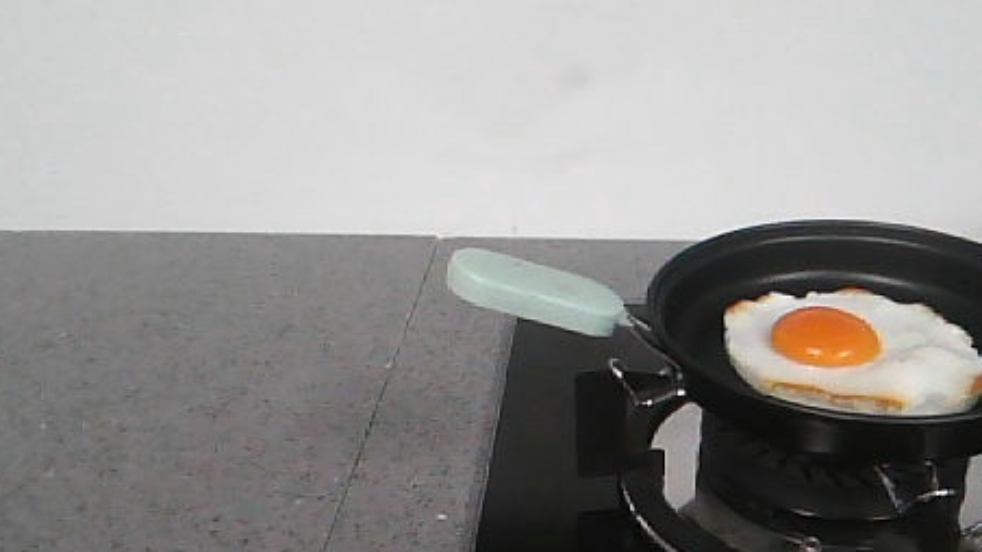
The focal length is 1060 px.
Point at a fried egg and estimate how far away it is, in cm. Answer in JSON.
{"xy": [854, 350], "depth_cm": 41.1}
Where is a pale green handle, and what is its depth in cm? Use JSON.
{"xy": [535, 290], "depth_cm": 37.3}
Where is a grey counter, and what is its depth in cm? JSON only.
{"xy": [142, 455], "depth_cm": 48.9}
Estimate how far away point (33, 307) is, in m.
0.61
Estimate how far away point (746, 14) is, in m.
0.62
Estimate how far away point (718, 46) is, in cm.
63.4
